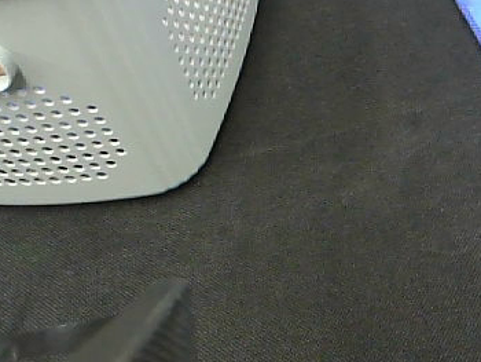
Q1. Estimate how much forward motion is left before the fingertips draw level with the basket at pixel column 81, row 52. In cm, please. Reply in plain English.
A1. Approx. 23.3 cm.

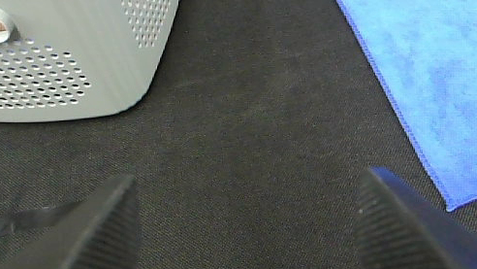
Q2. Estimate how much forward motion is left before the fingertips draw level with the basket at pixel column 70, row 33. In cm, please. Reply in plain English.
A2. Approx. 24.3 cm.

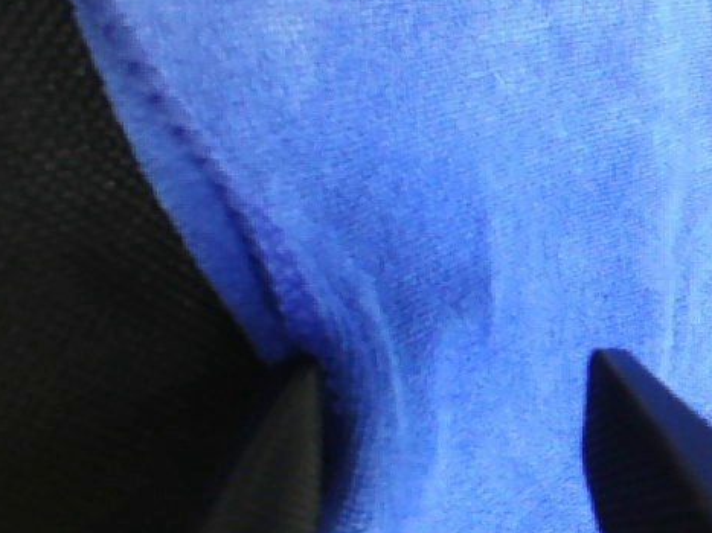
Q3. Estimate how much forward motion is left before the fingertips draw level with the towel at pixel column 538, row 107. In cm, please. Reply in plain English.
A3. Approx. 4.4 cm.

